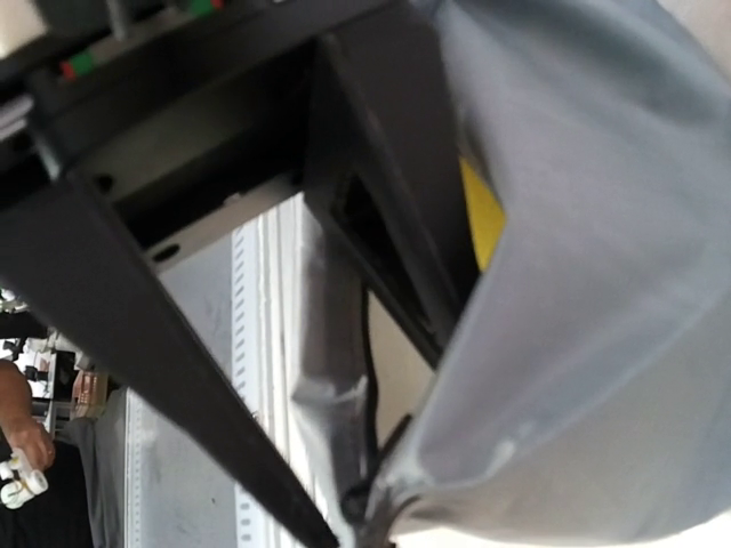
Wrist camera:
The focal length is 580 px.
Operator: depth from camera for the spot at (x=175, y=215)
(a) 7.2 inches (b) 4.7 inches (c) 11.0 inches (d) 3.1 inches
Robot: (b) 4.7 inches
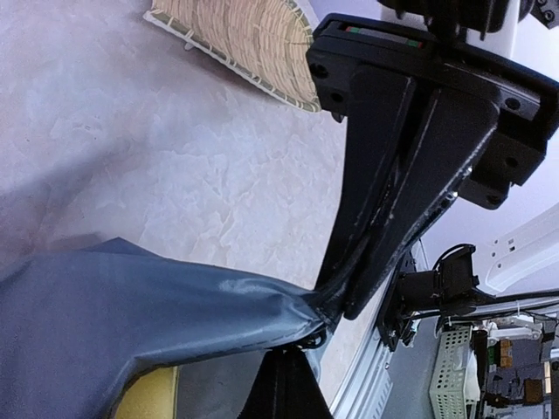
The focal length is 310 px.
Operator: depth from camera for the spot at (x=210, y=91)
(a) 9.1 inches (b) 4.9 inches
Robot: (a) 9.1 inches
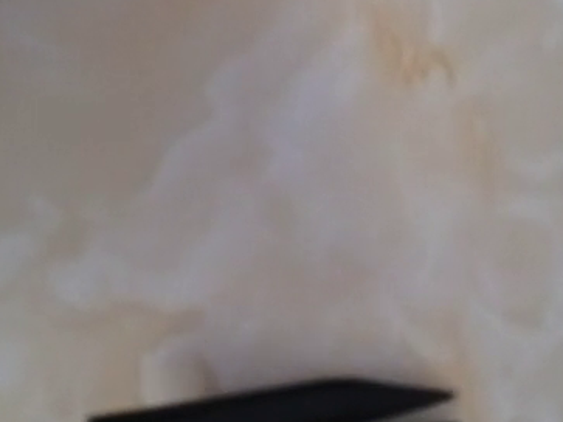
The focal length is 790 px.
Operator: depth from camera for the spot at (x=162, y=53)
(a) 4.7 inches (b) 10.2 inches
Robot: (a) 4.7 inches
